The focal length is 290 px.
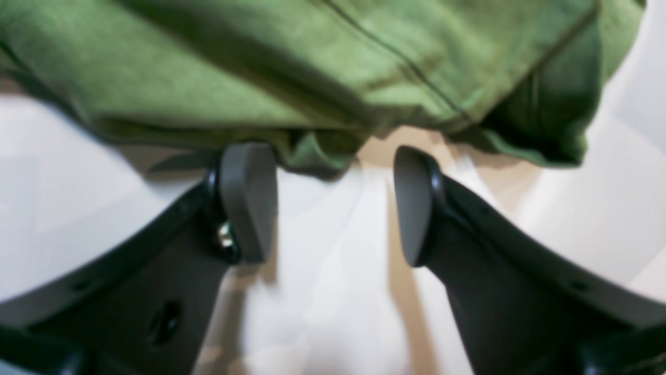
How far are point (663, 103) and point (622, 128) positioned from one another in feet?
0.131

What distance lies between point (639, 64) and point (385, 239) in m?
0.183

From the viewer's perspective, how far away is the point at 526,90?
13.3 centimetres

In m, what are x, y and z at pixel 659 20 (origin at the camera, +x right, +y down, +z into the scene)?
(0.190, -0.098, 0.161)

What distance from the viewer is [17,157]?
0.092m

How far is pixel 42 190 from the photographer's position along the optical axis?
3.76 inches

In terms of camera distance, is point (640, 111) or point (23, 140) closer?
point (23, 140)

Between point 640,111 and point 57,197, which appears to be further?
point 640,111

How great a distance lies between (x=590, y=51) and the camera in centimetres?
11.8

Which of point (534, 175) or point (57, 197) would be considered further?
point (534, 175)

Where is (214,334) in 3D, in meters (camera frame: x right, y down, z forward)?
(-0.051, 0.062, 0.121)

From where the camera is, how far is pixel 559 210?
0.166 m

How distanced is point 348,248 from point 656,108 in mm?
215

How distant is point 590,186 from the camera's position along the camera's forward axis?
6.71 inches

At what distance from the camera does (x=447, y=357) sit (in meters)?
0.164

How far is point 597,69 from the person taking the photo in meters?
0.119

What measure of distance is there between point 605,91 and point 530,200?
0.249ft

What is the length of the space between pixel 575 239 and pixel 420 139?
12.9 centimetres

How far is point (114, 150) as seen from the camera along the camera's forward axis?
101 millimetres

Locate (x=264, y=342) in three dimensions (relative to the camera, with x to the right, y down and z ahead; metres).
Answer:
(-0.031, 0.070, 0.129)

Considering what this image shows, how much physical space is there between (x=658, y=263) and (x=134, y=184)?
34.1 centimetres
